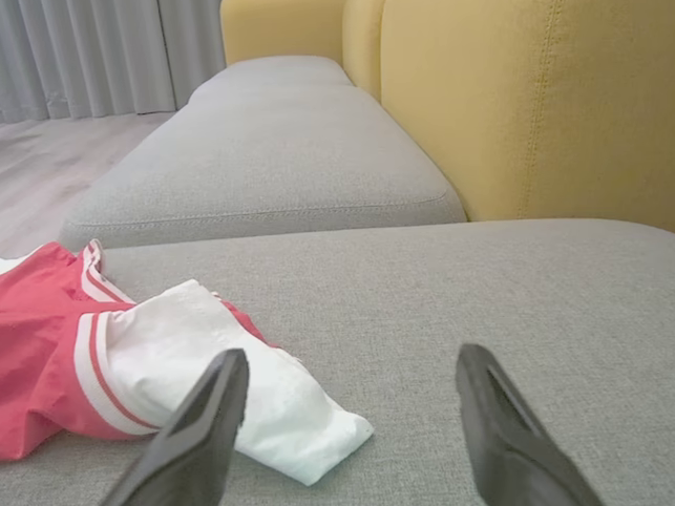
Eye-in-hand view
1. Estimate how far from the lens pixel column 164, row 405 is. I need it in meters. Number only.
0.215
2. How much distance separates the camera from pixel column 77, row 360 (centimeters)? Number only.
22.9
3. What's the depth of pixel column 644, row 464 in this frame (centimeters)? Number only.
21.4
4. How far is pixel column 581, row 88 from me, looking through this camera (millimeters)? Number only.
583
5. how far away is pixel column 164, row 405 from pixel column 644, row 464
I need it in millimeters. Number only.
211
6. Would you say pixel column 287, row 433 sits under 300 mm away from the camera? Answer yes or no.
yes
